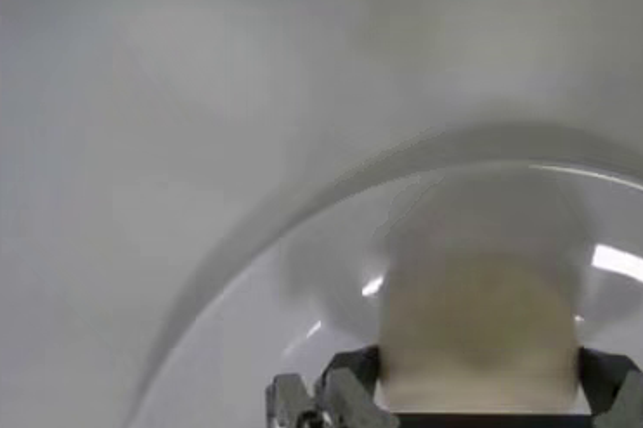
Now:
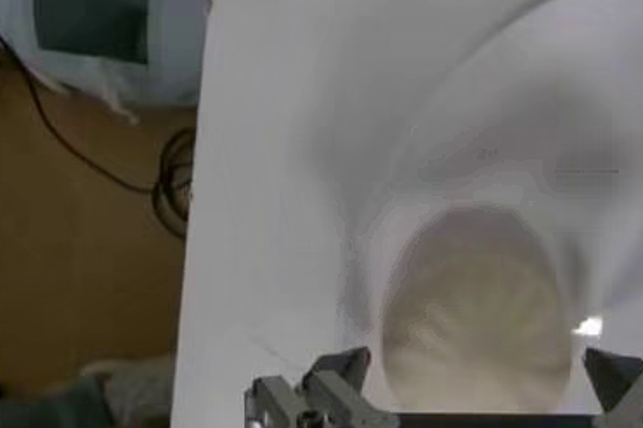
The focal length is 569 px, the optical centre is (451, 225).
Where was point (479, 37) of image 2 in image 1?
[249, 250]
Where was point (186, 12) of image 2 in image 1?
hidden
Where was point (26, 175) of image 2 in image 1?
out of view
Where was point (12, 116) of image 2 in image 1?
out of view
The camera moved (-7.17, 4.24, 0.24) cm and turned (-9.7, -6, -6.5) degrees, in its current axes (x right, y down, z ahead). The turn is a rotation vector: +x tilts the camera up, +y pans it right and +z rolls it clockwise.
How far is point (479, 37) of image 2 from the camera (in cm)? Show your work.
Match in image 1: (249, 250)
Lens distortion: small
With the camera's turn undone = (249, 250) rotated by (9.7, 6, 6.5) degrees = (316, 135)
Shift in x = 316 - 479 = -163 px
Pixels from centre = 316 - 451 = -135 px
Depth = (focal length · move right - pixels from centre · move ahead) / shift = (569 · (-7.17) - (-135) · 0.24) / (-163) = (-4079.73 - (-32.4)) / (-163) = -4047.33 / (-163) = 24.8 cm
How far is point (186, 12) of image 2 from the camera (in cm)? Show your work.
Match in image 1: hidden, so can't triangulate
Depth ≈ 75.7 cm
